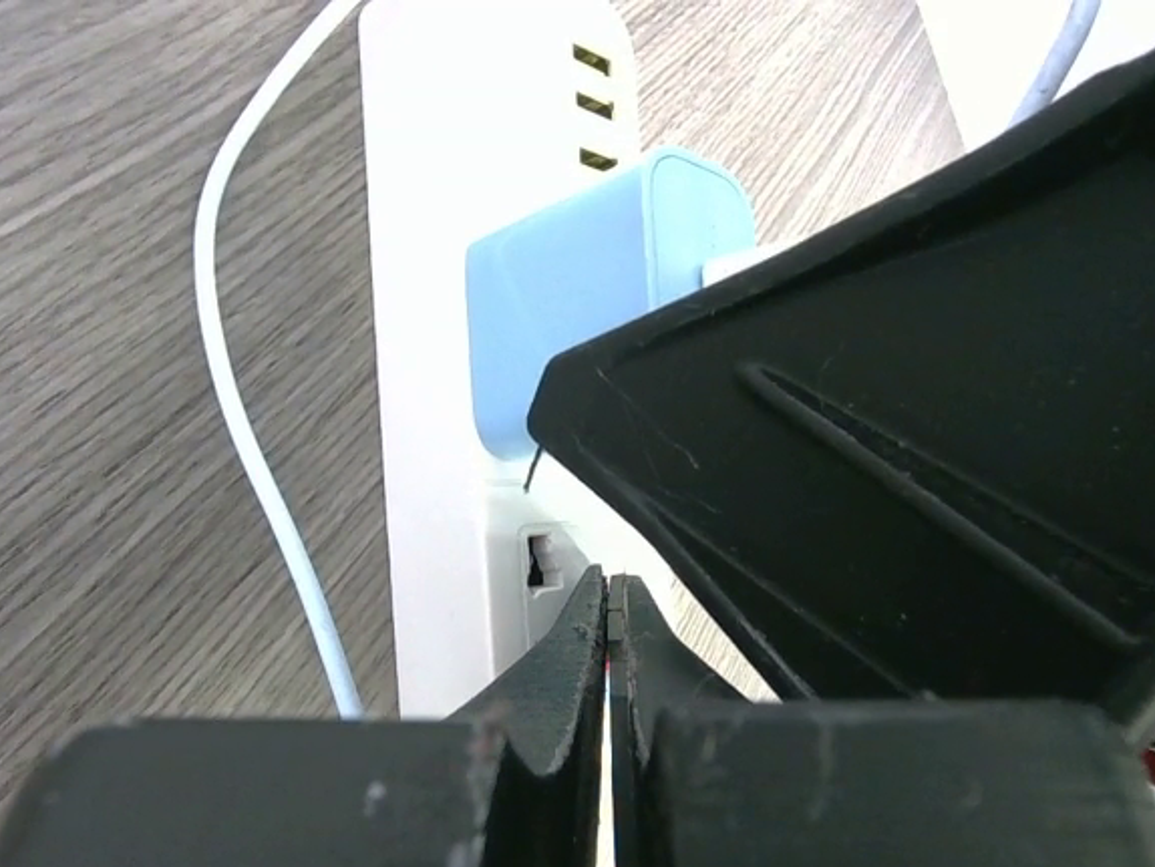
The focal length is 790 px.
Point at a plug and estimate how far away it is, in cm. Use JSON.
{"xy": [586, 282], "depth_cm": 12.0}
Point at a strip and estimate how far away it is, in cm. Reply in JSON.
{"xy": [435, 403], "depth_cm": 14.5}
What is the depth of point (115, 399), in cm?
12.3
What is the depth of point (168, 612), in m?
0.126
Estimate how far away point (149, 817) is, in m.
0.031
